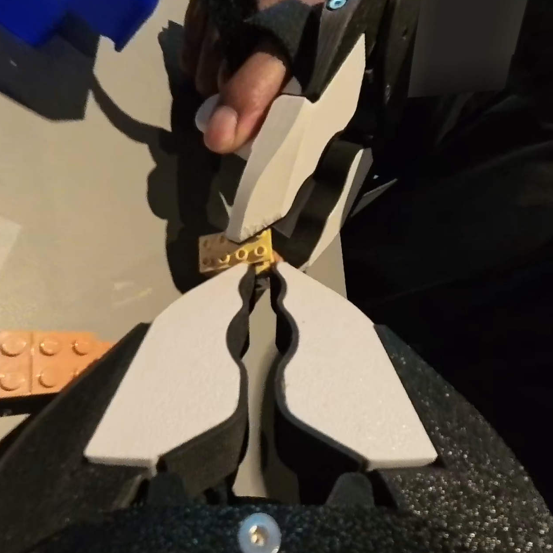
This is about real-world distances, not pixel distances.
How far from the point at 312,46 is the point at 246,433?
6.27 inches

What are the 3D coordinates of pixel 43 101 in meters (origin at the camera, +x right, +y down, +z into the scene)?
(-0.088, -0.065, 0.133)

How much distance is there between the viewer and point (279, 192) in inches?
5.32

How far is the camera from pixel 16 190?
114 millimetres

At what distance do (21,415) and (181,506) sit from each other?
6.9 cm

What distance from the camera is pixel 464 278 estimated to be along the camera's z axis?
27.6cm

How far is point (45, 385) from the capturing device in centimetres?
8.5

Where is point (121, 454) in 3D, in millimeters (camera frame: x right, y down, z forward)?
(-28, 32, 60)

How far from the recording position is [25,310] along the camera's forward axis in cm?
10.3

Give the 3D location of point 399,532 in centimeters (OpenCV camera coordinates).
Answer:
(1.7, 3.6, 4.8)

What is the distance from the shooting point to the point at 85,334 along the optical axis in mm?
98

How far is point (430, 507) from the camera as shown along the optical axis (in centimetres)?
5.5

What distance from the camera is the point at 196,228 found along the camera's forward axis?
180 mm

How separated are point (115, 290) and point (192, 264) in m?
0.044

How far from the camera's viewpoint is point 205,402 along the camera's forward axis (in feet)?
0.233
